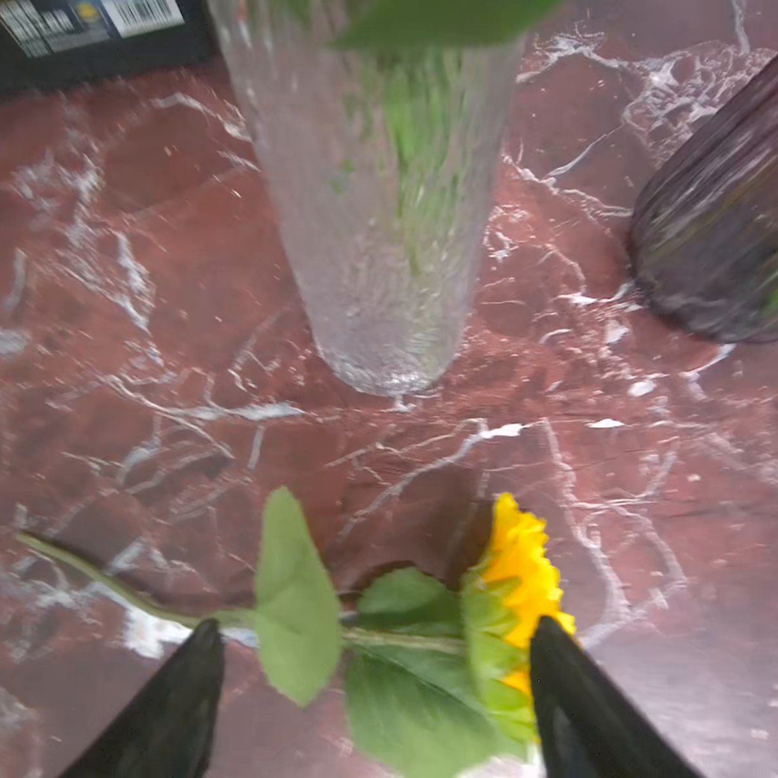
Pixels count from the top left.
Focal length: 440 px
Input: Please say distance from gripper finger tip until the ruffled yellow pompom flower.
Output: 8.4 centimeters
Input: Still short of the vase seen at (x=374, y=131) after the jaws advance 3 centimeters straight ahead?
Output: Yes
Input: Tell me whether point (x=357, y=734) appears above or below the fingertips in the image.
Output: Below
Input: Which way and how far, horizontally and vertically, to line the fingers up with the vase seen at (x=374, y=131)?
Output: Left: 0.0 centimeters, up: 9.2 centimeters
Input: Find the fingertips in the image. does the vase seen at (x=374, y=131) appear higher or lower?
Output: Higher
